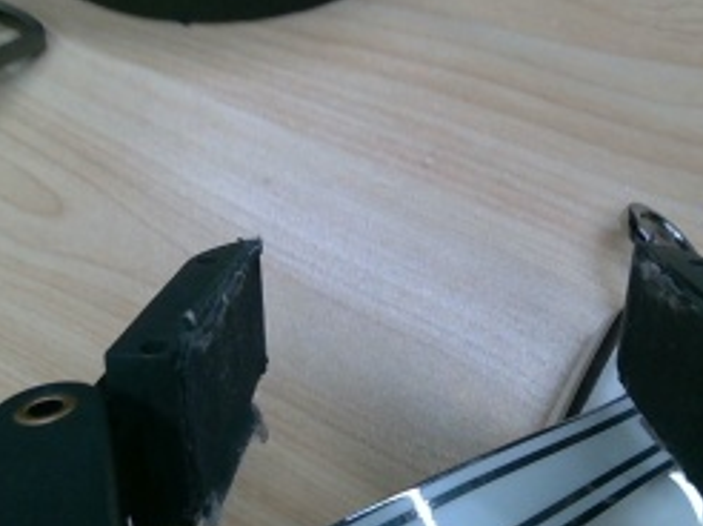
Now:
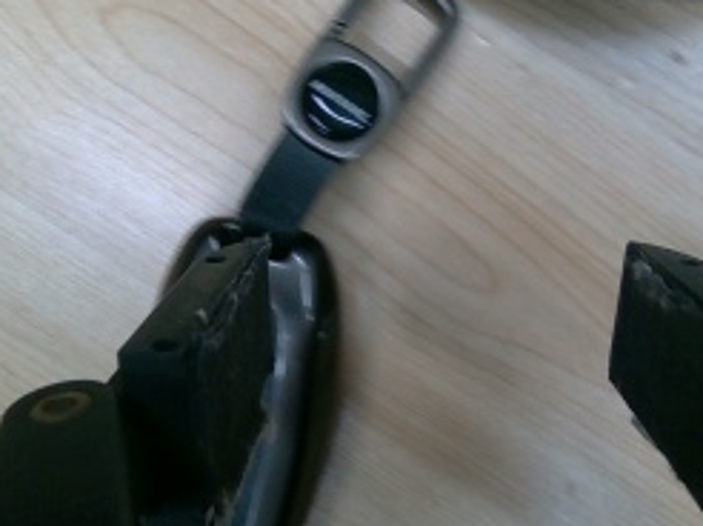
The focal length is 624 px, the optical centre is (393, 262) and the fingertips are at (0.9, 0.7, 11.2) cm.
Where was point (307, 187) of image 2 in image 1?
out of view
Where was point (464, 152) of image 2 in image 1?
[44, 118]
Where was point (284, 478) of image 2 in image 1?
out of view
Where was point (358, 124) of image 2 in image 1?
out of view
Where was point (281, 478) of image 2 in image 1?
out of view
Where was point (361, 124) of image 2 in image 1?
out of view
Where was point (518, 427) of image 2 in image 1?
[69, 335]
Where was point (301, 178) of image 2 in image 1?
out of view
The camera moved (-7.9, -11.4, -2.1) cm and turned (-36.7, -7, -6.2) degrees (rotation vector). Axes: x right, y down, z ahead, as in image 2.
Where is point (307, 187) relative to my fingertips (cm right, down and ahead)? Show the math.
Match in image 1: out of view, so can't triangulate
Depth by eye ≈ 12.0 cm
Right of the camera = (x - centre x) × depth / focal length = (307 - 393) × 12.0 / 624 = -1.7 cm
Down from the camera = (y - centre y) × depth / focal length = (187 - 262) × 12.0 / 624 = -1.4 cm
From the fingertips = (right, down, depth) - fingertips = (-1.7, -1.4, 12.0) - (0.9, 0.7, 11.2) = (-2.6, -2.1, 0.8) cm
Between the fingers? maybe
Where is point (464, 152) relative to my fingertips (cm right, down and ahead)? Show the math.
Match in image 1: (44, 118)
Lens distortion: small
With the camera's turn undone = (44, 118) rotated by (36.7, 7, 6.2) degrees = (45, -494)
Parallax in y = -494 - 152 = -646 px
Pixels from centre = -494 - 262 = -756 px
Depth = (focal length × move down - pixels from centre × move ahead) / parallax = (624 × (-11.4) - (-756) × (-2.1)) / (-646) = (-7113.6 - 1587.6) / (-646) = -8701.2 / (-646) = 13.5 cm
Right of the camera = (x - centre x) × depth / focal length = (464 - 393) × 13.5 / 624 = 1.5 cm
Down from the camera = (y - centre y) × depth / focal length = (152 - 262) × 13.5 / 624 = -2.4 cm
From the fingertips = (right, down, depth) - fingertips = (1.5, -2.4, 13.5) - (0.9, 0.7, 11.2) = (0.6, -3.1, 2.3) cm
Between the fingers? no
